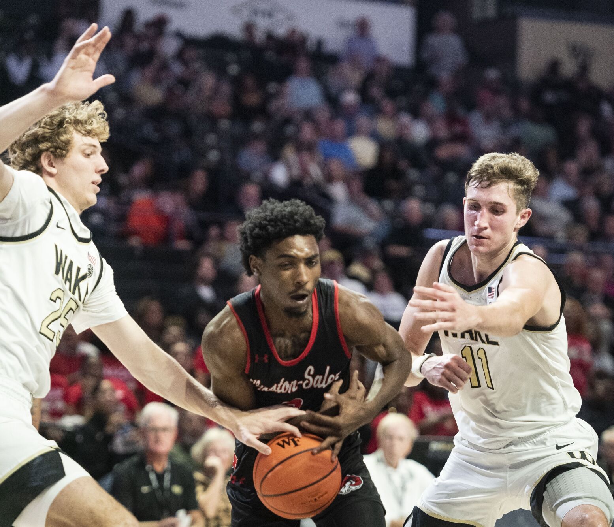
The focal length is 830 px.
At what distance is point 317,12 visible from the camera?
1564cm

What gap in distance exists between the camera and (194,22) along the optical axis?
576 inches

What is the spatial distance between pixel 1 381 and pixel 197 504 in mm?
3487

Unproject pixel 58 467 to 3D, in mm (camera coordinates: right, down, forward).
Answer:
(-956, 787, 3193)

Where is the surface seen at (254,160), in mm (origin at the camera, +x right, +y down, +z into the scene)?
(-774, -1504, 12164)

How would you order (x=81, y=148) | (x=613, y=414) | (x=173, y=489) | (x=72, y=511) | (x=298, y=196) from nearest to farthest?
(x=72, y=511) → (x=81, y=148) → (x=173, y=489) → (x=613, y=414) → (x=298, y=196)

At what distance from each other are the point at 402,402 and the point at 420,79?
9178mm

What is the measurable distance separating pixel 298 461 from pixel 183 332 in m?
4.95

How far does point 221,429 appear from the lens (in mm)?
7184

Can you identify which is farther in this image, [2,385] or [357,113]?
[357,113]

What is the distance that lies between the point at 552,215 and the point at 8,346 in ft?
35.2

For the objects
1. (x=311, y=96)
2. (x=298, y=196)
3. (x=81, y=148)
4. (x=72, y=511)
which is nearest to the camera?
(x=72, y=511)

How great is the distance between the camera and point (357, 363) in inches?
315

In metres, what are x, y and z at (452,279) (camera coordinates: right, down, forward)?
(0.76, 0.09, 4.34)

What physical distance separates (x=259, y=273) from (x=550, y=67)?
1389 centimetres

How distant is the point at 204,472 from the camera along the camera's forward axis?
21.8 feet

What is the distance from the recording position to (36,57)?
11844mm

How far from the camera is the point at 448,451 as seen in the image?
702cm

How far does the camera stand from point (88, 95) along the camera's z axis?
339 centimetres

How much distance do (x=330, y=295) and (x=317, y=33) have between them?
12.5 m

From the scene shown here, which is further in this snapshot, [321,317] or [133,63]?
[133,63]

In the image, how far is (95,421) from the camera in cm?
718

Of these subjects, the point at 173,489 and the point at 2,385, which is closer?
the point at 2,385
